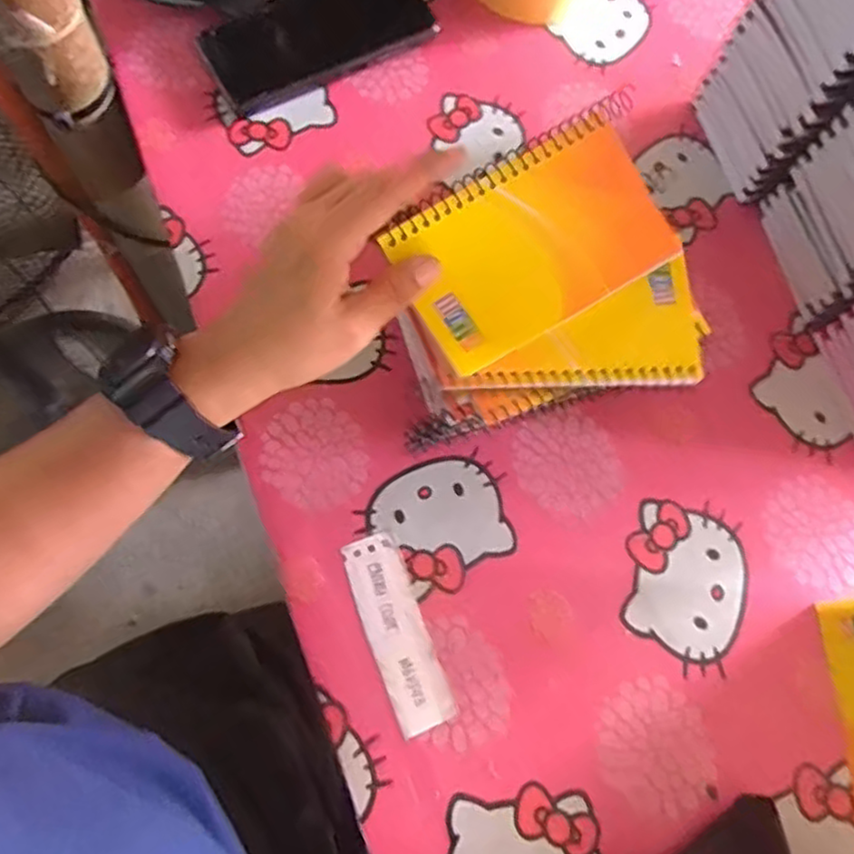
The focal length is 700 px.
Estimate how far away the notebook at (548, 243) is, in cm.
34.6
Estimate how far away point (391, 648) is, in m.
0.385
